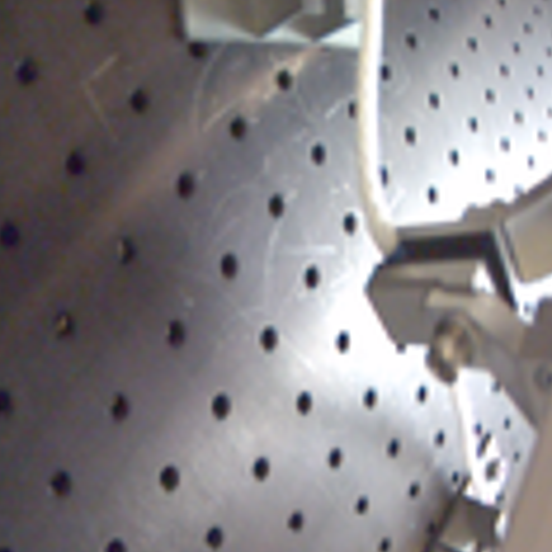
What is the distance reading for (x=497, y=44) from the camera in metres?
0.259

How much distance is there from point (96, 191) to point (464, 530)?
0.711ft

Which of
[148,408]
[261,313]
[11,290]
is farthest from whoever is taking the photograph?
[261,313]

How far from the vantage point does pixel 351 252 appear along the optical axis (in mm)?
191

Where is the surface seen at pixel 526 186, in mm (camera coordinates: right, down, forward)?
(154, -42, 277)

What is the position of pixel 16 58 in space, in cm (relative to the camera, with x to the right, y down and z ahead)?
(-7.2, -4.5, 12.0)

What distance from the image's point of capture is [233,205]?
161 mm

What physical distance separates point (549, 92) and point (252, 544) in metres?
0.295

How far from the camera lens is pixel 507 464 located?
272 millimetres

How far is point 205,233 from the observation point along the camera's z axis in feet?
0.509

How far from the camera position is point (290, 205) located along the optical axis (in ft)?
0.570

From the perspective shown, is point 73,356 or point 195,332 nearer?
point 73,356

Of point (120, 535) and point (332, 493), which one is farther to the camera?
point (332, 493)

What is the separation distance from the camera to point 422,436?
0.720 feet

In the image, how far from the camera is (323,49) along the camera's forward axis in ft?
0.597

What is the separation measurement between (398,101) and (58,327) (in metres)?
0.153

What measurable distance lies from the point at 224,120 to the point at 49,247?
6.4 cm

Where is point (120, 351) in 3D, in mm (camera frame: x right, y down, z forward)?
(-45, 16, 139)

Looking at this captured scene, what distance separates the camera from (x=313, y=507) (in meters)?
0.182

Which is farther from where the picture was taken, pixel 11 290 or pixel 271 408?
pixel 271 408

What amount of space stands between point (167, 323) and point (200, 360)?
0.015 metres

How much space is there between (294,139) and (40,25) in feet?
0.299

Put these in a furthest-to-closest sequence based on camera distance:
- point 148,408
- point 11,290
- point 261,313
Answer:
point 261,313 → point 148,408 → point 11,290
